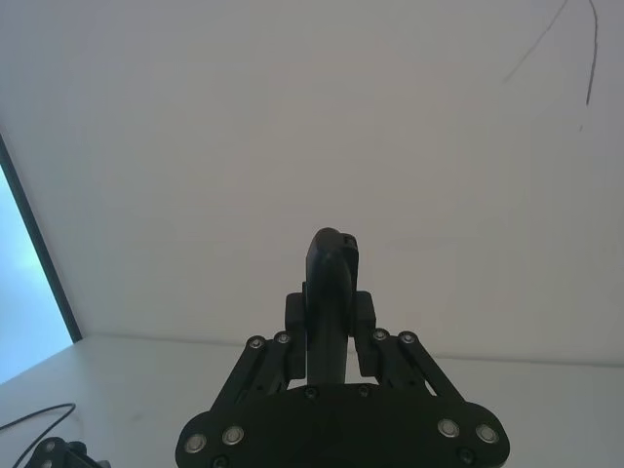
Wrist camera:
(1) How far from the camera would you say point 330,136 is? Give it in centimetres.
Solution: 51 centimetres
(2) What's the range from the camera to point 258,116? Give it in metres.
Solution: 0.53 metres
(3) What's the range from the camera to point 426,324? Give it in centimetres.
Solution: 57 centimetres
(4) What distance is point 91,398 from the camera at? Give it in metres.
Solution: 0.61 metres
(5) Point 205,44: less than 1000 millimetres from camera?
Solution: yes
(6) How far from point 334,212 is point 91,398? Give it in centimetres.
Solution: 49 centimetres
